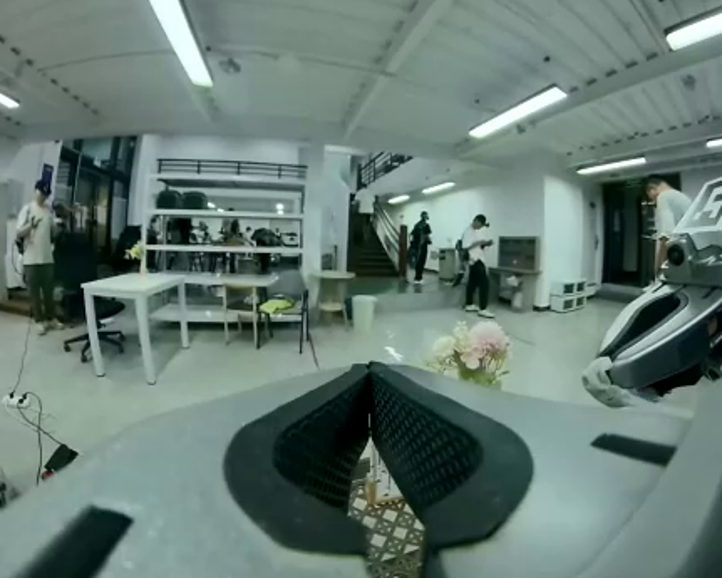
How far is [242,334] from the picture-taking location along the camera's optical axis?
278.9cm

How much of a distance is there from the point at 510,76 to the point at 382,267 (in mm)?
4315

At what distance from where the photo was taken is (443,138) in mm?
3474

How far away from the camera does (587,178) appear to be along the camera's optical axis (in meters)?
3.970

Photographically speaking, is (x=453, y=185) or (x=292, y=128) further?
(x=453, y=185)

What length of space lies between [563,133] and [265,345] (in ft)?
16.142

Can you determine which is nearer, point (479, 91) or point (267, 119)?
point (479, 91)

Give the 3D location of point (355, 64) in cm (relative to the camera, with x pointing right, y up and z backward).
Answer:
(-5.2, 211.3, -182.7)

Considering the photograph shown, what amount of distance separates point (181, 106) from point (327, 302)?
327.3 cm

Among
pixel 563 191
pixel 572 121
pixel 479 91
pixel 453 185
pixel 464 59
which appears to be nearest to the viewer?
pixel 464 59

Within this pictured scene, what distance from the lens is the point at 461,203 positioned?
5.089 metres

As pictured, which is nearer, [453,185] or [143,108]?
[143,108]

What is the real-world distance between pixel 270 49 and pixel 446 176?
4.449 metres

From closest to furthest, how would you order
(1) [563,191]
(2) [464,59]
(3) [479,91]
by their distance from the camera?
(2) [464,59] < (3) [479,91] < (1) [563,191]

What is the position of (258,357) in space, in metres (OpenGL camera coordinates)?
(-0.950, -0.665, -2.311)

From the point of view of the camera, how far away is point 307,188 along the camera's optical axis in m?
3.244

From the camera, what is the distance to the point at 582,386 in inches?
67.91

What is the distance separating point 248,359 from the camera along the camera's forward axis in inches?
88.85

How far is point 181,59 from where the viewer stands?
1165 mm

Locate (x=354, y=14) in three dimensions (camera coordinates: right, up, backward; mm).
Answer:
(-54, 1989, -1198)

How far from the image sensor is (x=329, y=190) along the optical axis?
5357mm

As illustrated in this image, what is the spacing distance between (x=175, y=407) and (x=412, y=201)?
5505mm

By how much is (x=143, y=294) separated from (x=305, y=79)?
98.87 inches
